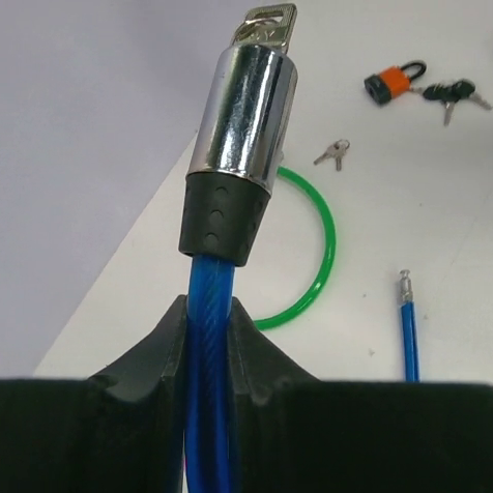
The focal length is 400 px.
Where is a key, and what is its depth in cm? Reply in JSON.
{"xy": [464, 88], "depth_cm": 46.9}
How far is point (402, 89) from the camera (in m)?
0.513
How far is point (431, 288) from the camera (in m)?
0.393
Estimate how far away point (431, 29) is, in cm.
54.7
